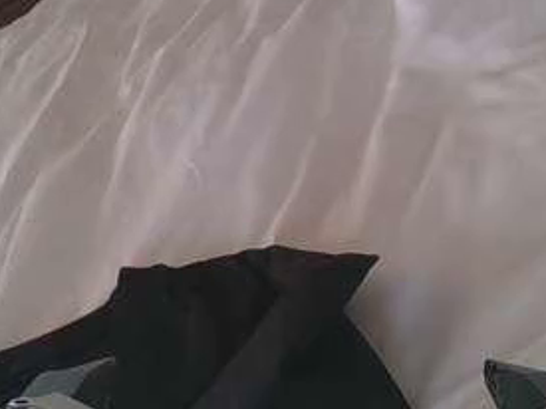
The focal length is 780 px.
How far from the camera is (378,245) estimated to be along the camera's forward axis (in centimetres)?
41.1

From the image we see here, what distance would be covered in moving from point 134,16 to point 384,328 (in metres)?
0.783

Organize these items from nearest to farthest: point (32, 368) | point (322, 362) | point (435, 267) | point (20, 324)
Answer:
point (322, 362) → point (435, 267) → point (32, 368) → point (20, 324)

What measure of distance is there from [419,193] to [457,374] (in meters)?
0.136

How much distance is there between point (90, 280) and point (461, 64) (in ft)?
0.939

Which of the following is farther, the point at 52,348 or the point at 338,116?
the point at 338,116

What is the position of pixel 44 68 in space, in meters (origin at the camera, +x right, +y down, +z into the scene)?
(-0.305, -0.182, 1.031)

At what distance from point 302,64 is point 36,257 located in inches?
10.12

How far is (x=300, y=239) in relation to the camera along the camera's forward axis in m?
0.449

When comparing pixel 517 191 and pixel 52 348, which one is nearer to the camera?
pixel 517 191

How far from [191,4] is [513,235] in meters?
0.664

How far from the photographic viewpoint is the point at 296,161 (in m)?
0.518

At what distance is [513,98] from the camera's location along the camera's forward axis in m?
0.443

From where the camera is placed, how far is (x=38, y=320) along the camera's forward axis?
0.514 meters

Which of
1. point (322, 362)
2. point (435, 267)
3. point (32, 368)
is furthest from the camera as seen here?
point (32, 368)

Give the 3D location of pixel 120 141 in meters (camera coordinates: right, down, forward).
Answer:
(-0.136, -0.056, 0.690)

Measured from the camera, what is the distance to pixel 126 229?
55.9 cm

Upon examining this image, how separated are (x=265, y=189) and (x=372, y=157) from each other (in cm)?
7.4

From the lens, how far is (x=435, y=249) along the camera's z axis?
0.383 metres

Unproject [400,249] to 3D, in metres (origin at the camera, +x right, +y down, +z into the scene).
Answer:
(0.065, 0.023, 0.398)

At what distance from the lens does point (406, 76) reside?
537mm

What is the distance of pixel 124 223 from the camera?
56.6 centimetres

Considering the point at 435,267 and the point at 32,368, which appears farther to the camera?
the point at 32,368
